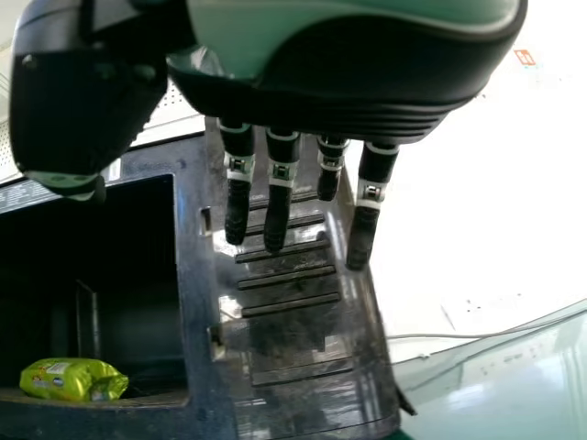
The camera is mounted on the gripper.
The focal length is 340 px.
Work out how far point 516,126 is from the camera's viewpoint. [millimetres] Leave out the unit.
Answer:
822
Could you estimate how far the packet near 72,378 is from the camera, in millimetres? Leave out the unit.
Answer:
252
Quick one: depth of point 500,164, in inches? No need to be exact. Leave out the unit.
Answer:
31
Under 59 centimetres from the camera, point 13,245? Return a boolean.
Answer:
true
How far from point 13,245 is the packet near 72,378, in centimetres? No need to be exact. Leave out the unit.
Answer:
20
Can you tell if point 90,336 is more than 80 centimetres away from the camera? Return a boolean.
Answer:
false
